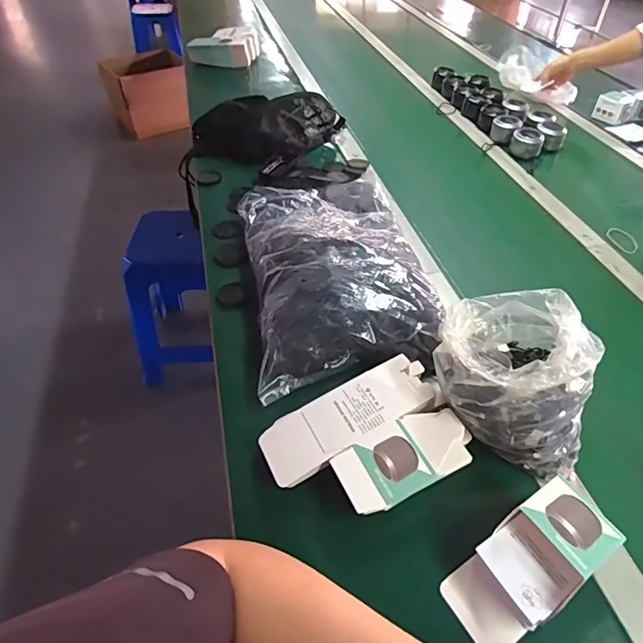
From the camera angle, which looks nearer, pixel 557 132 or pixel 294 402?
pixel 294 402

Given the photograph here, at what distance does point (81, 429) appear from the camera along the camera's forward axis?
1.517m

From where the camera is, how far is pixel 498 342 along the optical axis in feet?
1.862

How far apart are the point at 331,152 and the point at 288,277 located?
61.2 centimetres

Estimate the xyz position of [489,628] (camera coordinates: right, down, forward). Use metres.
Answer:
(0.160, 0.290, 0.441)

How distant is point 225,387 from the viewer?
64.3 cm

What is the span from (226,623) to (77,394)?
4.443 ft

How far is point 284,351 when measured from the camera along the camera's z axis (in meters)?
0.620

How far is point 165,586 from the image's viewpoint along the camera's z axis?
0.316m

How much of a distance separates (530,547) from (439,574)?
0.316 ft

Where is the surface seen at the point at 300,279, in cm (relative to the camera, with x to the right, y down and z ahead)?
(-2.9, -6.1, 66.5)

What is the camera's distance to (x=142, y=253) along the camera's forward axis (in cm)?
138.5

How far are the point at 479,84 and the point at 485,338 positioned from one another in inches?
44.91

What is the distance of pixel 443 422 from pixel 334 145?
87.1cm

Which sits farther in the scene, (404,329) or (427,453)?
(404,329)

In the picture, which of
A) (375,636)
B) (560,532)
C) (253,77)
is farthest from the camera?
(253,77)

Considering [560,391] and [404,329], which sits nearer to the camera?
[560,391]

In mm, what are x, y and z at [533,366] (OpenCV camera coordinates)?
(220, 46, 470)

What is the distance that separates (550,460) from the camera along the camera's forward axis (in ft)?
1.705

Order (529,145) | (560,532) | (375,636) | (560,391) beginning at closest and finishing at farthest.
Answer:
(375,636) → (560,532) → (560,391) → (529,145)

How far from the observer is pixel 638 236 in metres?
1.354

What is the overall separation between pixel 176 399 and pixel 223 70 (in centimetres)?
109.1

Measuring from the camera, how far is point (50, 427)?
1.493 m
